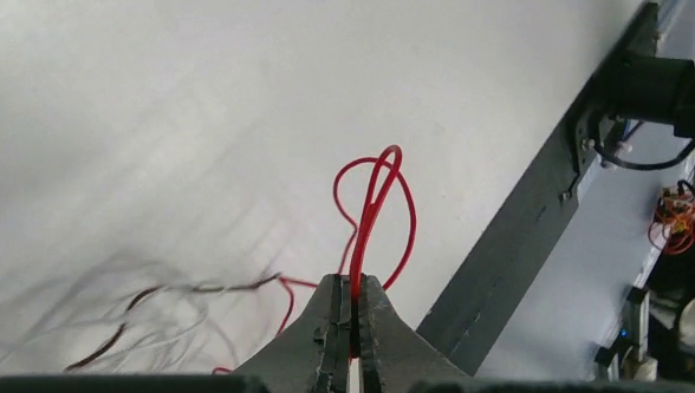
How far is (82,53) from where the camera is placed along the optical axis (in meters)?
0.175

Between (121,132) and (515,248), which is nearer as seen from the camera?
(121,132)

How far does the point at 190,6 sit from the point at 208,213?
83 millimetres

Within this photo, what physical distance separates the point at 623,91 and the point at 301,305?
40.2 cm

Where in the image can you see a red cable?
[374,198]

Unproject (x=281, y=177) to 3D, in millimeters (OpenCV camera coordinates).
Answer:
(-31, -9, 248)

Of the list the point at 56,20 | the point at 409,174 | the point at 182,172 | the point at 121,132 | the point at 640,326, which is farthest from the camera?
the point at 640,326

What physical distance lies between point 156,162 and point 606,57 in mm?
457

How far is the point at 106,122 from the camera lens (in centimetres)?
18.6

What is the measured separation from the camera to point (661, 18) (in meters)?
0.575

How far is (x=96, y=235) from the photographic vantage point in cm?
19.3

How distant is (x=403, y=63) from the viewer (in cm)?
28.9

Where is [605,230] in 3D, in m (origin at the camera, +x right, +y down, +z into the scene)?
(0.336, 0.045, 0.652)

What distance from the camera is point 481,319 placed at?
45.2 centimetres

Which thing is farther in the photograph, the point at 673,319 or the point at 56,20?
the point at 673,319

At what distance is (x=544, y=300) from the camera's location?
22.06 inches

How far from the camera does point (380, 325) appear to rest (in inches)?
3.93

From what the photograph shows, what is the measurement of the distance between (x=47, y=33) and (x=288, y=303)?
0.541ft
